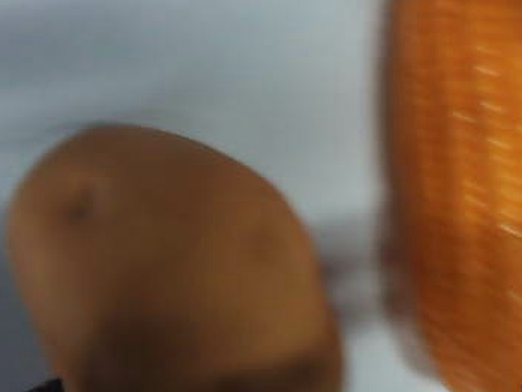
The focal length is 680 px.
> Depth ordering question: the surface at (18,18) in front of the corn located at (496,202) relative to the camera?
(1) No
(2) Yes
(1)
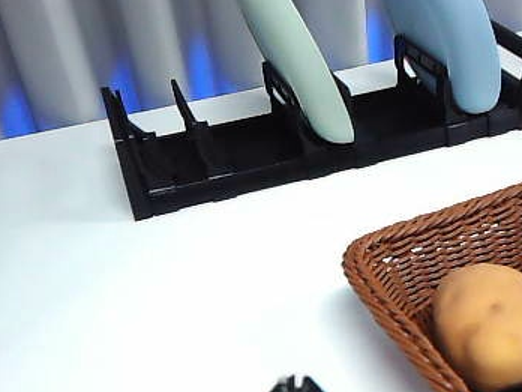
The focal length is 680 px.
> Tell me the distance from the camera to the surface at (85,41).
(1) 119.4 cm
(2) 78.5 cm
(2)
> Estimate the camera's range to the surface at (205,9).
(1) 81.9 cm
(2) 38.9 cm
(1)
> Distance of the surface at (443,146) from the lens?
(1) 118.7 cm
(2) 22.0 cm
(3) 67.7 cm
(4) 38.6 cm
(3)
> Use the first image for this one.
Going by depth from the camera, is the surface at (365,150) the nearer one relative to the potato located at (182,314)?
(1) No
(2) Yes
(1)
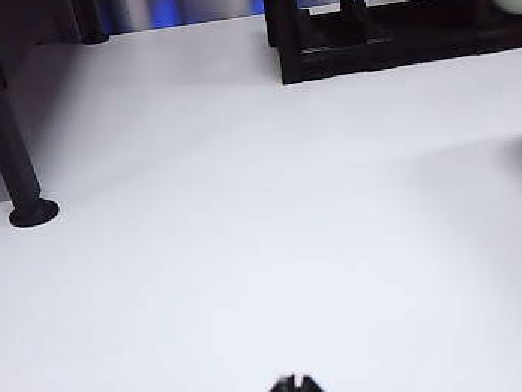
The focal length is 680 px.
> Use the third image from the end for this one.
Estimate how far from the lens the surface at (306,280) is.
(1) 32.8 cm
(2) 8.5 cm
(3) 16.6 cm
(3)
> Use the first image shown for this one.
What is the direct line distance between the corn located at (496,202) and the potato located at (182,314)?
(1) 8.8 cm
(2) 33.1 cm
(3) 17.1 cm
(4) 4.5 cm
(1)
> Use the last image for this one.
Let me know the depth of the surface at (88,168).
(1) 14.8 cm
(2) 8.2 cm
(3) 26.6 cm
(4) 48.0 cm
(4)
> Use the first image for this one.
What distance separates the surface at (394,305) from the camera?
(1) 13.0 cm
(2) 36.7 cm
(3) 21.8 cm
(3)
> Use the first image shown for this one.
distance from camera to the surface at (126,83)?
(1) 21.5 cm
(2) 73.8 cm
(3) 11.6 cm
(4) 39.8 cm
(1)
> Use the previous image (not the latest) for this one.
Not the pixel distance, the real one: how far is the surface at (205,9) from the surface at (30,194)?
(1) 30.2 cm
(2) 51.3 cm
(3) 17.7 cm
(1)
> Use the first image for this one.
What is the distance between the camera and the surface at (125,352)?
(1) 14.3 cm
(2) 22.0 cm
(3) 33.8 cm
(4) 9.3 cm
(1)
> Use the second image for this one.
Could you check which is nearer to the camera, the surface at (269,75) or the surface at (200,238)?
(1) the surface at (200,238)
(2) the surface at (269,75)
(1)
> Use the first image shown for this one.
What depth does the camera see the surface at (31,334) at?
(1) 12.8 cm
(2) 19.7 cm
(2)
